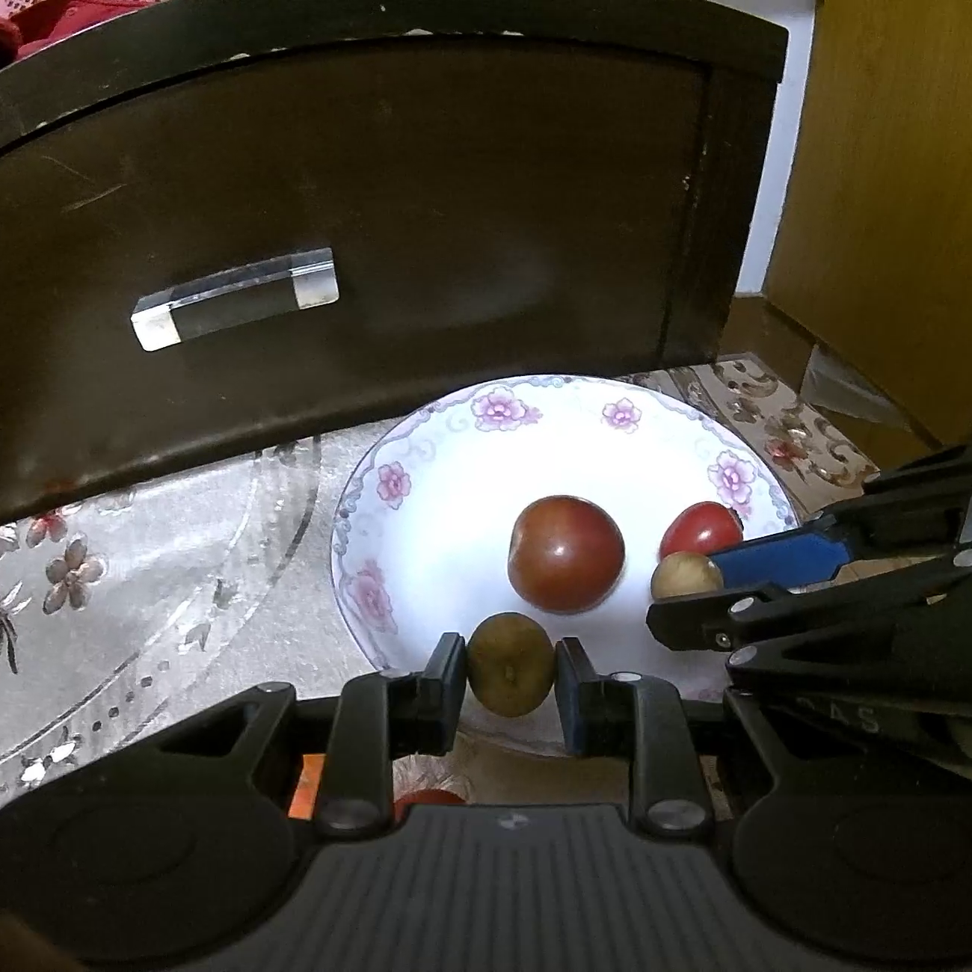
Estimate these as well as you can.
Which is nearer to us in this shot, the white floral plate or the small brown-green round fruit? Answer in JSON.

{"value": "small brown-green round fruit"}

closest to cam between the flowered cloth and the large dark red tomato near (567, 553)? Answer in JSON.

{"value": "large dark red tomato"}

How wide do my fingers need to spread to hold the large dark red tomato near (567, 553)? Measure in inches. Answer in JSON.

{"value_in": 1.6}

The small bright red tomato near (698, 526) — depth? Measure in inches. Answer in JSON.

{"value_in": 8.0}

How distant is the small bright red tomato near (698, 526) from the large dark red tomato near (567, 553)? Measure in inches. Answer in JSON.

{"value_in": 2.2}

